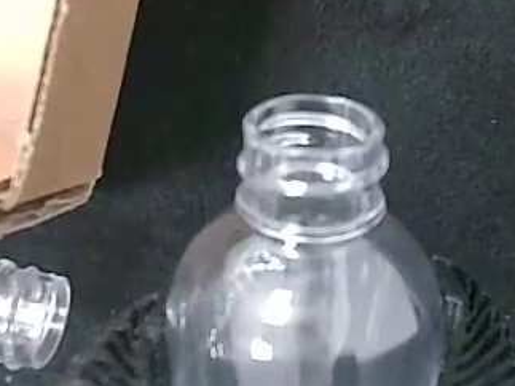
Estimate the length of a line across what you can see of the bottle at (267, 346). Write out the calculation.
Actual span ≈ 4.4 cm
Edge pixels: (169, 346), (444, 346)
Span in the image = 444 - 169 = 275 px
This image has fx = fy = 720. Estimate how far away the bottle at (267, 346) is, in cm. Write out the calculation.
Depth = focal length × actual span / span in the image = 720 × 4.4 / 275 = 11.5 cm
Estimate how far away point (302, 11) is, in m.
0.158
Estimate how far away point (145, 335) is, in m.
0.115
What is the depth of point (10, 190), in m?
0.112
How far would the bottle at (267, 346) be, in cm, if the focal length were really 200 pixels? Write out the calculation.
Depth = focal length × actual span / span in the image = 200 × 4.4 / 275 = 3.2 cm
